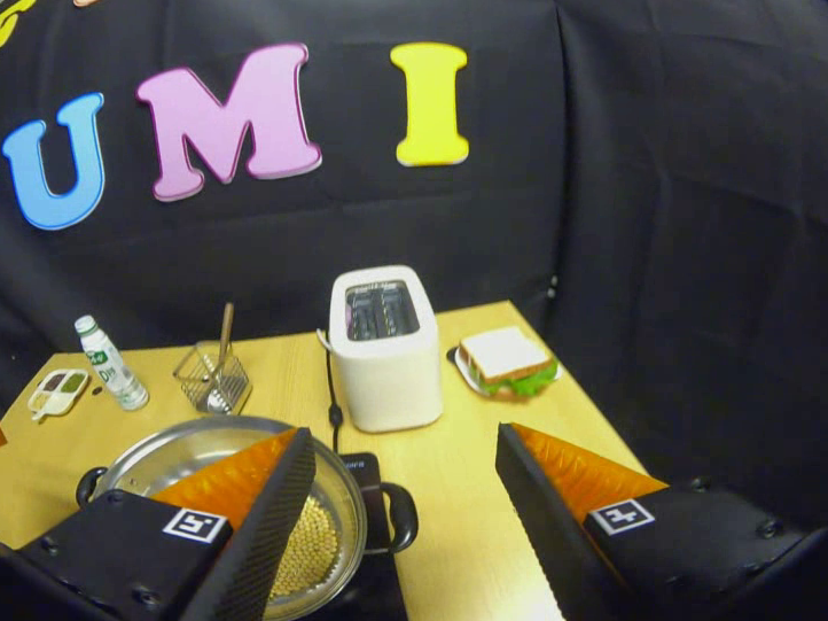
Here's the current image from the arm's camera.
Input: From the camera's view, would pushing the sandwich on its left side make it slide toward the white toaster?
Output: no
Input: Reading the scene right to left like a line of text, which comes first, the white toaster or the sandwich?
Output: the sandwich
